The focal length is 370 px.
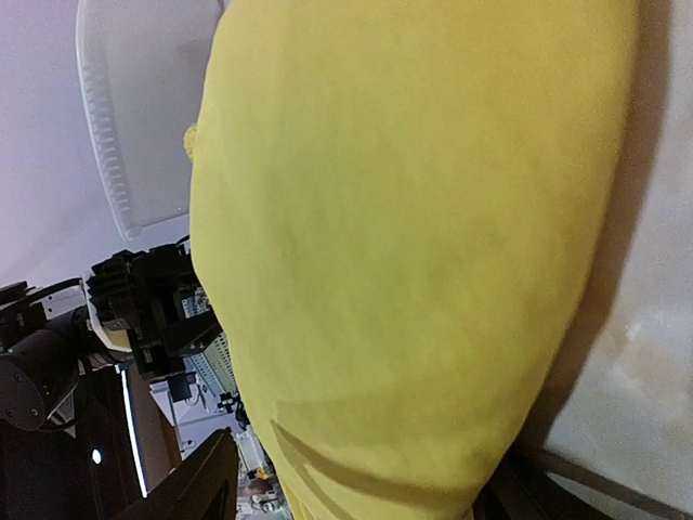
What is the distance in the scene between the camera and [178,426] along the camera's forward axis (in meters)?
3.431

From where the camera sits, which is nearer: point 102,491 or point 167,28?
point 167,28

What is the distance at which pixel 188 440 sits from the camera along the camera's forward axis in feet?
11.091

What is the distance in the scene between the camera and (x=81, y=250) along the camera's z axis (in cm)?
64.8

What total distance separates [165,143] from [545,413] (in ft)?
1.357

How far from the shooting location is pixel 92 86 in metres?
0.266

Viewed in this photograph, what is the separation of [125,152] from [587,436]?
16.70 inches

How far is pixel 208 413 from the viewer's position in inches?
145.08

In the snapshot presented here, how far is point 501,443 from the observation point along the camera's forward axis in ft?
0.211

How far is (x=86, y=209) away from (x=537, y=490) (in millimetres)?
790

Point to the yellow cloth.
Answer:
(412, 217)

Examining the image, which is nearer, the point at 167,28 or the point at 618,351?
the point at 618,351

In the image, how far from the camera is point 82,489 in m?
2.543

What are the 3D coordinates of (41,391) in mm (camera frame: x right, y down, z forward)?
(-200, 87, 173)

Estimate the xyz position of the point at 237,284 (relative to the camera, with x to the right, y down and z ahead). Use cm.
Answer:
(-3.4, 0.8, 11.0)

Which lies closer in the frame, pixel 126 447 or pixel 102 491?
pixel 102 491

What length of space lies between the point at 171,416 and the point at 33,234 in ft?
12.012

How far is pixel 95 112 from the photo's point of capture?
0.284m
